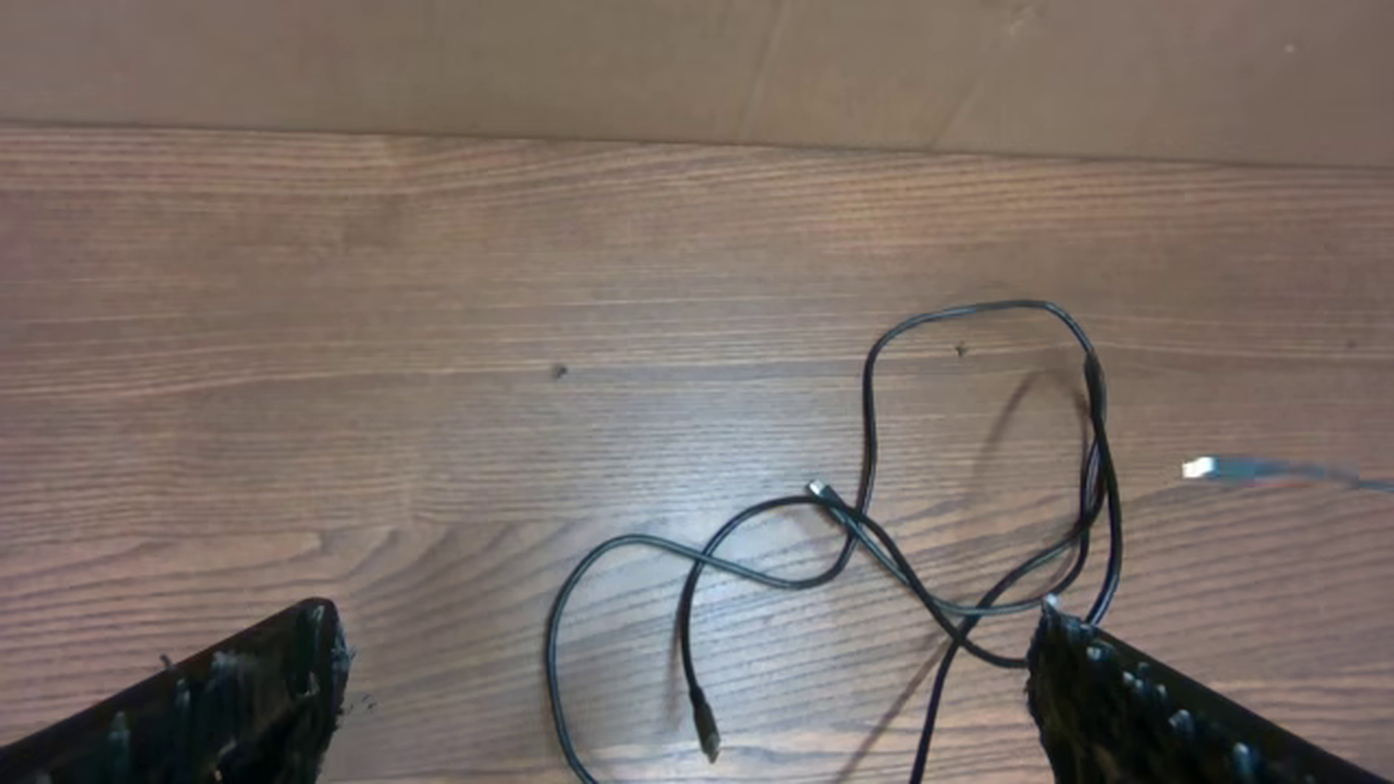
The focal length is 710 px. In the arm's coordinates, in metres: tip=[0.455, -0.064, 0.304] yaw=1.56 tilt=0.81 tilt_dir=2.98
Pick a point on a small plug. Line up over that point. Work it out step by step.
Small plug: at (704, 717)
Going straight down, the gripper lands at: (601, 642)
Gap right in the picture ≈ 0.056 m
Gap up in the picture ≈ -0.037 m
Picture right, in the arm's axes = (cos(yaw), sin(yaw)) = (cos(1.56), sin(1.56)) = (0.011, 1.000)
Picture up, in the arm's axes = (-sin(yaw), cos(yaw)) = (-1.000, 0.011)
Move = gap right × picture right + gap up × picture up = 0.056 × (0.011, 1.000) + (-0.037) × (-1.000, 0.011) = (0.038, 0.056) m
New position = tip + move = (0.455, -0.064) + (0.038, 0.056) = (0.493, -0.008) m
Distance to move = √(0.038² + 0.056²) = 0.068 m
Lined up before the move (within 0.02 m)? 0.068 ≥ 0.02, so no
